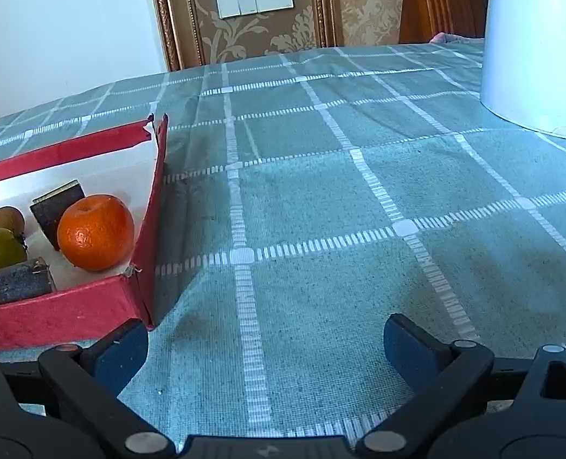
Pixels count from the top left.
> Check whether the surface at 52,122 lies at a greater depth than the surface at 169,360. True or false?
true
> What's the distance from my viewpoint to the surface at 444,336? Roughly is fine.
15 centimetres
> How far does the surface at 30,42 lie from the point of view of this shot? Roughly is fine.
68 centimetres
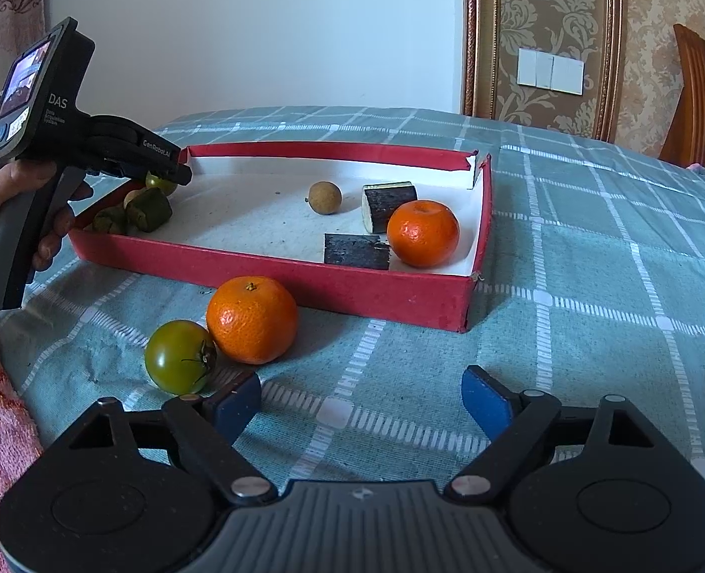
> Check whether the surface at 215,62 lies at a greater depth than the surface at 467,330. True or false?
true
> What's the distance from my viewpoint to the surface at 403,293? Roughly is fine.
17 centimetres
> How far does the surface at 619,338 lie from the point of view of this shot? Roughly is fine.
17 centimetres
